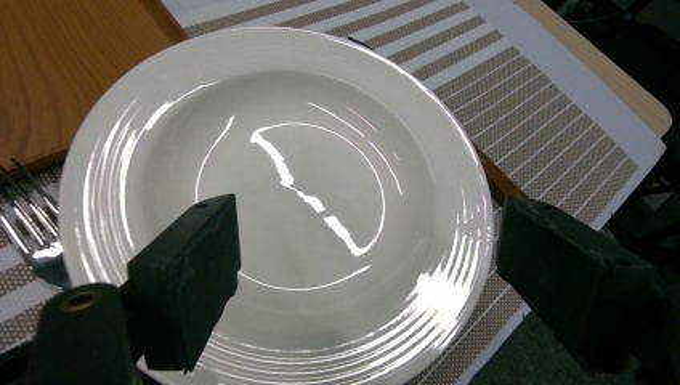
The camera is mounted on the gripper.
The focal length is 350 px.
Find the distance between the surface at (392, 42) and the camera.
Around 29.2 cm.
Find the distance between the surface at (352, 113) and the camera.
Around 22.6 cm.
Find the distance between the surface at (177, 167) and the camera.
Around 18.4 cm.
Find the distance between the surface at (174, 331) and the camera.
Around 6.4 cm.
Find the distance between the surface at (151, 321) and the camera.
Around 6.4 cm.
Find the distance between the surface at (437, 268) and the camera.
Around 17.7 cm.
